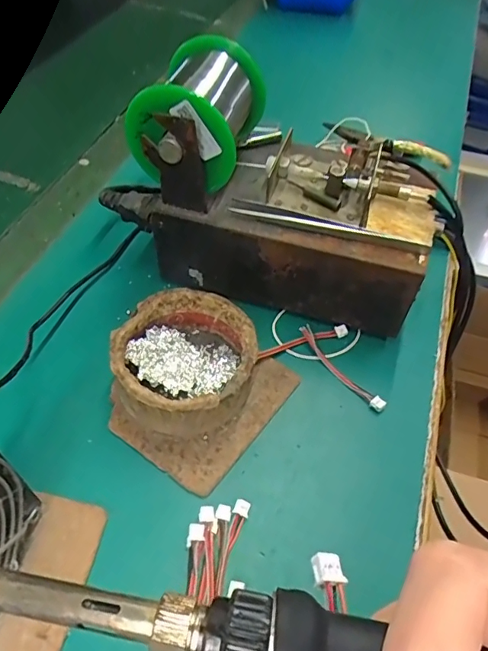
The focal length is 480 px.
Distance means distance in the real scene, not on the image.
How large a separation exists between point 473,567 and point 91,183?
16.67 inches

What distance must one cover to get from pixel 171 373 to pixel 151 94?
0.165 meters

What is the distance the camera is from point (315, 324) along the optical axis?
0.352 metres

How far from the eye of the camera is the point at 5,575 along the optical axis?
0.361 feet

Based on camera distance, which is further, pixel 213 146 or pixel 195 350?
pixel 195 350

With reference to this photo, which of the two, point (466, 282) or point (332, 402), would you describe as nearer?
point (332, 402)

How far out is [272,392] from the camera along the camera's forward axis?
310 mm

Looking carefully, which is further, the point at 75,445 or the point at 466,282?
the point at 466,282

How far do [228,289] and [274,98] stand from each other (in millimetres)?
1069

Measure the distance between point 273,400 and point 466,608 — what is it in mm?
214

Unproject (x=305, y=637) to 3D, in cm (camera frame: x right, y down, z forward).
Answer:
(1.3, 6.6, 10.2)

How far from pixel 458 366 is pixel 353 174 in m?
0.941

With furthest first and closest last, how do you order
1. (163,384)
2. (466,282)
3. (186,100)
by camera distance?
(466,282) → (163,384) → (186,100)

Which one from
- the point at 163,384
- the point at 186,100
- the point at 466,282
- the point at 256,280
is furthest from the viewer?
the point at 466,282

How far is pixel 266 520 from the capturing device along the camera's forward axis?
0.869 feet

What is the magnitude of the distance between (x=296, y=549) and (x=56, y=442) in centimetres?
15.1

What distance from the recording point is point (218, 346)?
32.9 centimetres

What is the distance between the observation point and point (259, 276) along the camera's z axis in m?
0.333

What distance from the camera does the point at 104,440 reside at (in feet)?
0.943

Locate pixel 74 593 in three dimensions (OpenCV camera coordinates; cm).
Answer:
(-3.8, 6.1, 10.9)

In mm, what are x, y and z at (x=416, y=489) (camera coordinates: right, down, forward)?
(103, 98, 288)

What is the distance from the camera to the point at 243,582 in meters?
0.242

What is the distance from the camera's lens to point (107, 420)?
0.294m
